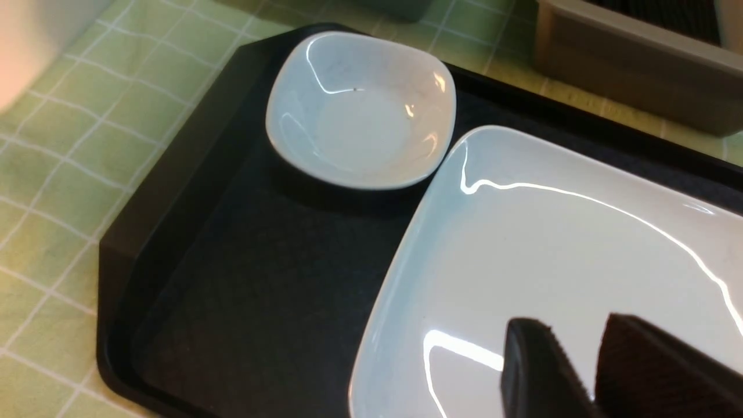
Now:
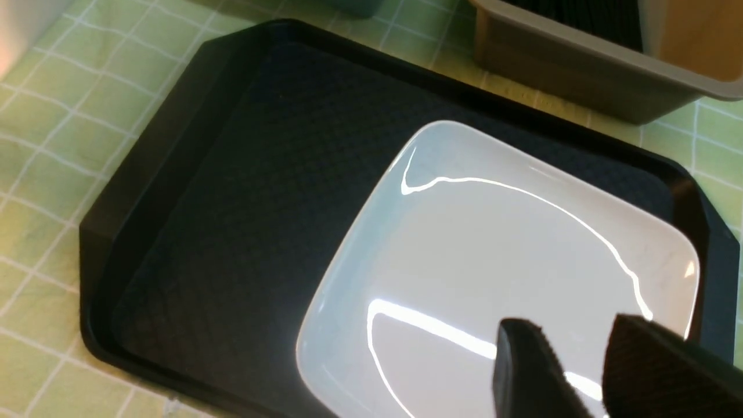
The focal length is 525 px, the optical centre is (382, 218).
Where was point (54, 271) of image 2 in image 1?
[72, 291]
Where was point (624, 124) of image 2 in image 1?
[705, 136]
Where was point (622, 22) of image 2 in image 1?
[697, 20]
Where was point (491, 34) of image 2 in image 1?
[554, 34]
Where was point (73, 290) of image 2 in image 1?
[91, 313]
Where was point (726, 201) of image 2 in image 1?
out of view
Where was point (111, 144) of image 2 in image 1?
[139, 154]
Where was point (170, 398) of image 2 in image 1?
out of view
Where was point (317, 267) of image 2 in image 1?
[358, 292]
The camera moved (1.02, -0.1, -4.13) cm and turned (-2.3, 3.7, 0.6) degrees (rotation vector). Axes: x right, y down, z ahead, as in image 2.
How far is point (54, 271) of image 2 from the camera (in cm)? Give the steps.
In image 1: (72, 291)
Lens distortion: small
Corrected for the turn = (72, 291) rotated by (2.3, -3.7, -0.6) degrees = (27, 276)
Shift in x = 27 − 54 = -27 px
Pixels from centre = 27 − 382 = -355 px
Depth = (focal length × move right − pixels from centre × move ahead) / shift = (525 × 1.02 − (-355) × (-4.13)) / (-27) = (535.5 − 1466.15) / (-27) = -930.65 / (-27) = 34.5 cm
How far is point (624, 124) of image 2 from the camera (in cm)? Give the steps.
In image 1: (705, 136)
Lens distortion: small
Corrected for the turn = (705, 136) rotated by (2.3, -3.7, -0.6) degrees = (661, 115)
Shift in x = 661 − 624 = 37 px
Pixels from centre = 661 − 382 = 279 px
Depth = (focal length × move right − pixels from centre × move ahead) / shift = (525 × 1.02 − 279 × (-4.13)) / 37 = (535.5 − (-1152.27)) / 37 = 1687.77 / 37 = 45.6 cm
